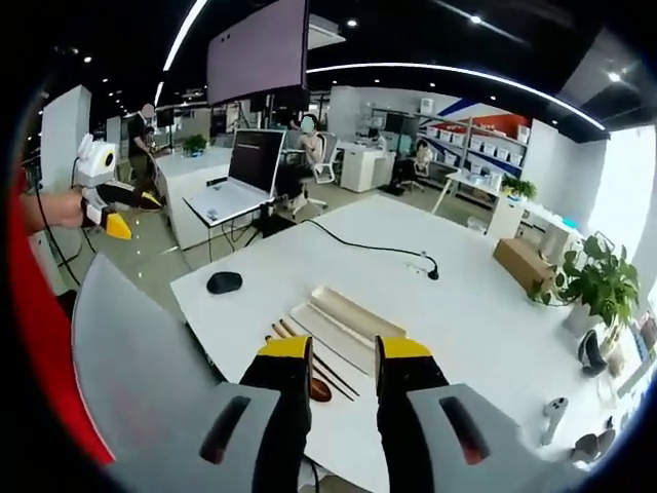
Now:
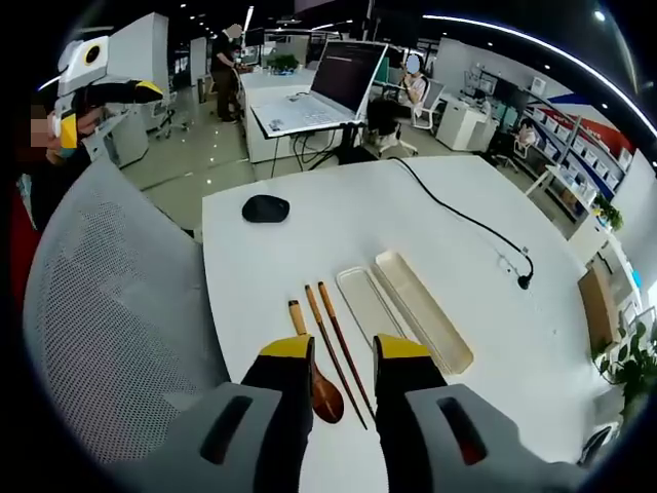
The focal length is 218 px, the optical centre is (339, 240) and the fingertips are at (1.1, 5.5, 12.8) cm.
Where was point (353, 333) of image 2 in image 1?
[316, 345]
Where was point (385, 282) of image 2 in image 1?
[324, 307]
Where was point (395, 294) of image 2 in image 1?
[335, 312]
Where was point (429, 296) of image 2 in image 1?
[358, 306]
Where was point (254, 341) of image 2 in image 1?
[239, 366]
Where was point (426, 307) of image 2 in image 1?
[360, 314]
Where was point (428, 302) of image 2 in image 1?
[360, 310]
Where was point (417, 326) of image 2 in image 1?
[357, 327]
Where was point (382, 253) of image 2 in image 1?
[315, 289]
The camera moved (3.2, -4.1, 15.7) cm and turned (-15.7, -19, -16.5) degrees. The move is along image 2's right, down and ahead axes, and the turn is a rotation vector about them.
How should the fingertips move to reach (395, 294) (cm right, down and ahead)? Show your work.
Same point in image 1: (335, 312)
Lens distortion: small
With the camera's turn undone = (335, 312) rotated by (15.7, 19, 16.5) degrees = (395, 258)
Shift in y = 258 - 294 = -36 px
Pixels from centre = 258 - 240 = 18 px
Depth = (focal length * move down - pixels from centre * move ahead) / shift = (218 * (-4.1) - 18 * 15.7) / (-36) = (-893.8 - 282.6) / (-36) = -1176.4 / (-36) = 32.7 cm
Right of the camera ~ 8.8 cm
Down from the camera ~ 8.5 cm
Offset = (right, down, depth) - fingertips = (8.8, 8.5, 32.7) - (1.1, 5.5, 12.8) = (7.7, 3.0, 19.9) cm
Is that point where the fingertips would close? no
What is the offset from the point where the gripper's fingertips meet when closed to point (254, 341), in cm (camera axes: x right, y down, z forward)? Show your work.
Same point in image 1: (239, 366)
Lens distortion: too large to triangulate
Estimated depth ~ 26.5 cm
Right of the camera ~ -12.0 cm
Down from the camera ~ 14.2 cm
Offset = (right, down, depth) - fingertips = (-12.0, 14.2, 26.5) - (1.1, 5.5, 12.8) = (-13.1, 8.7, 13.7) cm
Is that point where the fingertips would close? no
